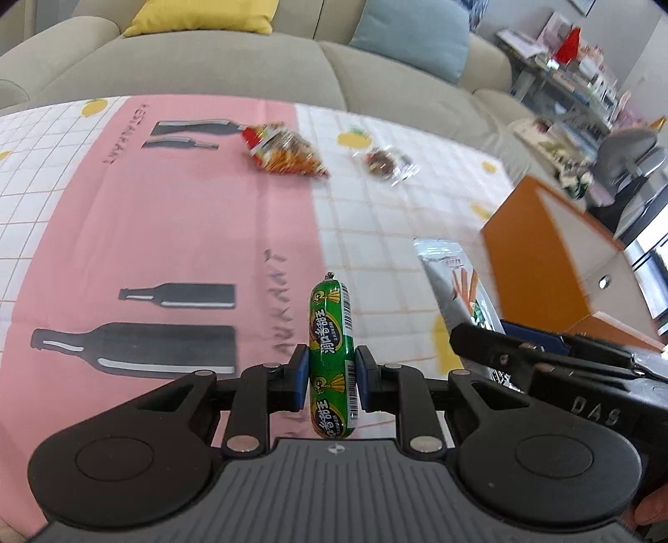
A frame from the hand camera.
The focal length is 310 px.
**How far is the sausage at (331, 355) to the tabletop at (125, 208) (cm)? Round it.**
~26 cm.

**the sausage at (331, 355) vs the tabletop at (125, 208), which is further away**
The tabletop.

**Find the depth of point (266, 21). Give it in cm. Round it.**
~66 cm.

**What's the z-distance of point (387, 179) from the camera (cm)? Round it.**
~41 cm.

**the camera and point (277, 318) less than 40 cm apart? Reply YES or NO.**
YES.

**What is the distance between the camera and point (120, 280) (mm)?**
~214 mm.

